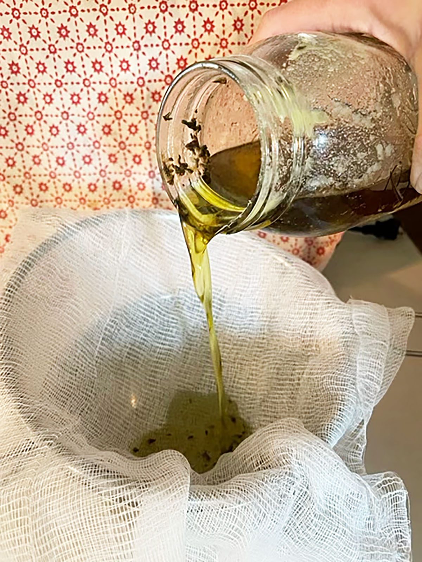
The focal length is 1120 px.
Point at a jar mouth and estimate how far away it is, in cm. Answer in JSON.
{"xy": [225, 153], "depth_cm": 48.6}
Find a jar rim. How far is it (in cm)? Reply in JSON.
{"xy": [267, 137], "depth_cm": 43.9}
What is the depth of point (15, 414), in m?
0.47
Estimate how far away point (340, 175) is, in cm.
45.2
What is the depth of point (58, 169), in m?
0.60
